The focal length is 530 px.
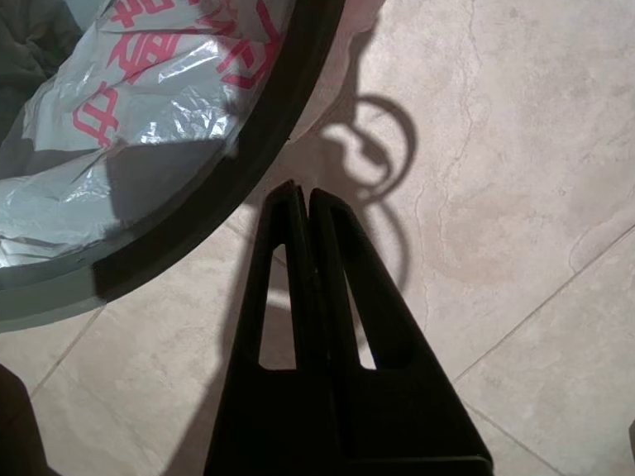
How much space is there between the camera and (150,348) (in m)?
0.494

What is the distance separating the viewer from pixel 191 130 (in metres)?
0.154

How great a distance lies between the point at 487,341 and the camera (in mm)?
502

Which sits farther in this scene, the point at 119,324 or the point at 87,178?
the point at 119,324

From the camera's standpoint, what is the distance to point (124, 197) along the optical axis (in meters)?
0.160

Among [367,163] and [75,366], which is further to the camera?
[75,366]

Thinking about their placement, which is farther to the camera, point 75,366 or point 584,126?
point 75,366

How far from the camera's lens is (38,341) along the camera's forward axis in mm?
483

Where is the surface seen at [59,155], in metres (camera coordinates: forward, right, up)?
(0.170, -0.085, 0.027)

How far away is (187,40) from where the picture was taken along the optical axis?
156 millimetres

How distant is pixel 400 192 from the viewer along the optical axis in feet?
1.460

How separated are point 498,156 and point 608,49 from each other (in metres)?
0.106

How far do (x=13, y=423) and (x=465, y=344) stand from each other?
44.9cm

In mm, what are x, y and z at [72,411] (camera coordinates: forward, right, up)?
(517, -244, -173)

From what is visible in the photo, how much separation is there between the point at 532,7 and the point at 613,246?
21.1 centimetres

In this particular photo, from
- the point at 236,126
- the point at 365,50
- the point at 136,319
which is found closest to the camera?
the point at 236,126

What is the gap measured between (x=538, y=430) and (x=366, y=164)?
0.320 meters

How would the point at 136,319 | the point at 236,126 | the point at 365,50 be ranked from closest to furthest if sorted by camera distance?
the point at 236,126, the point at 365,50, the point at 136,319

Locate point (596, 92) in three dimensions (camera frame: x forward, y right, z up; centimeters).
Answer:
(42.0, 21.0, 11.1)

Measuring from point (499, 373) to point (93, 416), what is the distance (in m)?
0.395

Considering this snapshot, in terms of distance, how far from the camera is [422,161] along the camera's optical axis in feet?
1.428

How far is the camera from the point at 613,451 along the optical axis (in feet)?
1.816

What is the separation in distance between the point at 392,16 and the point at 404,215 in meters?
0.156
